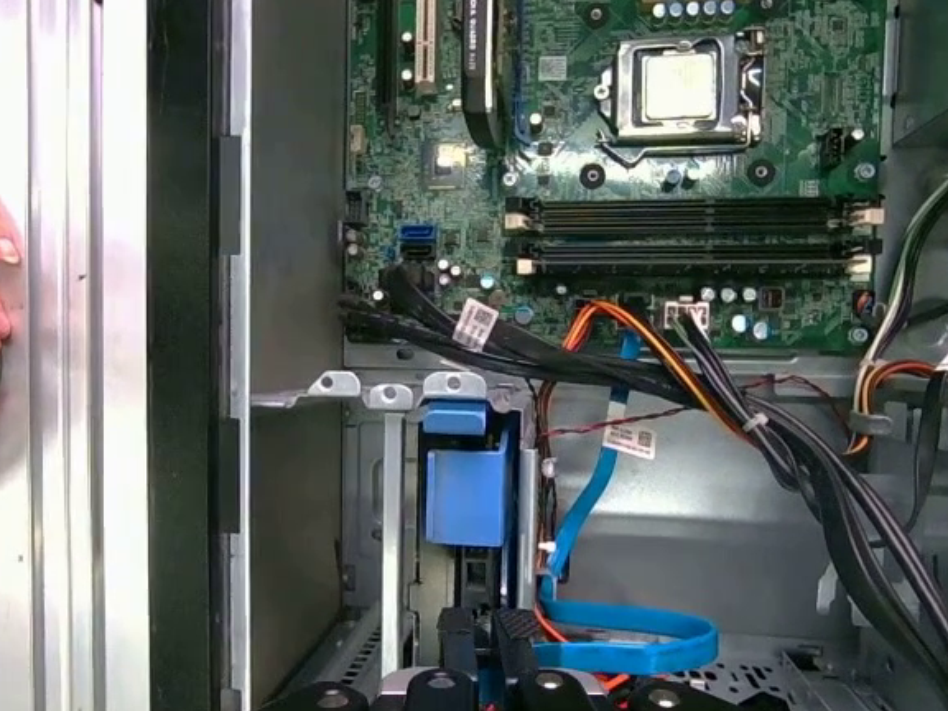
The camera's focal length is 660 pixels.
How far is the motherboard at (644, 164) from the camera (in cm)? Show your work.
Physical span ≈ 24.6 cm
Opposite edges: (347, 159), (879, 169)
Apparent span = √((879 - 347)² + (169 - 159)²) = 532 px
Depth = focal length × physical span / apparent span = 660 × 24.6 / 532 = 30.5 cm
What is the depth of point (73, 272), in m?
0.378
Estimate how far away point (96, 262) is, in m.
0.376
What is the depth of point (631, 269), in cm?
29.5
